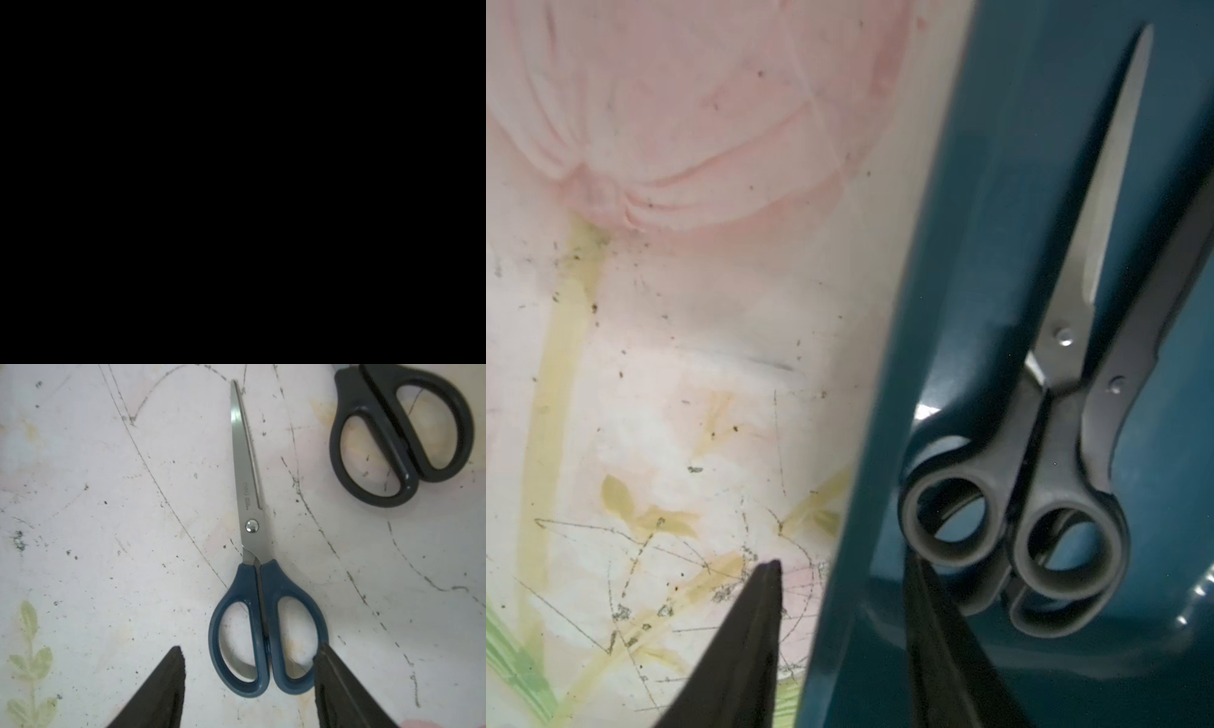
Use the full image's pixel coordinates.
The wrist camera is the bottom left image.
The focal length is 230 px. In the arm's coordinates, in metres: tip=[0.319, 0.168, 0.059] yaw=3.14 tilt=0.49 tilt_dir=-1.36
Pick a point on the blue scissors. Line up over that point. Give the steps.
Blue scissors: at (250, 524)
Going straight down, the gripper lands at: (256, 624)
Offset right in the picture ≈ -0.003 m
Offset up in the picture ≈ 0.052 m
Picture right, in the arm's axes = (cos(yaw), sin(yaw)) = (cos(3.14), sin(3.14)) = (-1.000, 0.002)
Picture up, in the arm's axes = (-sin(yaw), cos(yaw)) = (-0.002, -1.000)
Move = offset right × picture right + offset up × picture up = -0.003 × (-1.000, 0.002) + 0.052 × (-0.002, -1.000) = (0.003, -0.052) m
New position = tip + move = (0.319, 0.168) + (0.003, -0.052) = (0.322, 0.116) m
Distance to move = √(0.003² + (-0.052)²) = 0.052 m
Lined up before the move (within 0.02 m)? 0.052 ≥ 0.02, so no
